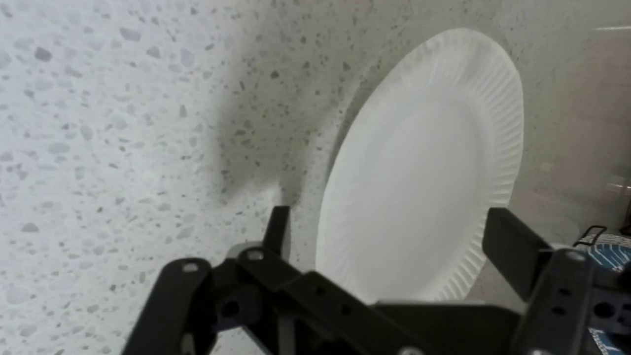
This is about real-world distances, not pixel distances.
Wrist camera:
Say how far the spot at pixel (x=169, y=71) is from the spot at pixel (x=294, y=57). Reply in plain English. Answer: I'd say 2.0 inches.
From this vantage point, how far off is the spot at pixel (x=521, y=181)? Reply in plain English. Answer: I'd say 14.4 inches.
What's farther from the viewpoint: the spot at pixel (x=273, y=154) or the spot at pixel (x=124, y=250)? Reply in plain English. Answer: I'd go with the spot at pixel (x=273, y=154).
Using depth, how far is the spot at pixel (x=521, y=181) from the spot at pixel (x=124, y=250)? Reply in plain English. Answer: Looks like 14.3 inches.
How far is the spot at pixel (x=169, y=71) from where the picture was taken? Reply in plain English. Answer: About 4.6 inches from the camera.
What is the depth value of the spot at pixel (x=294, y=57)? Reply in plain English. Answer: 5.8 inches, roughly.
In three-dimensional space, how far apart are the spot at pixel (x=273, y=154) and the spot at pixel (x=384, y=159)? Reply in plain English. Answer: Estimated: 2.9 inches.
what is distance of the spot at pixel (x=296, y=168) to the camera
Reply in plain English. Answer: It's roughly 6.4 inches from the lens.
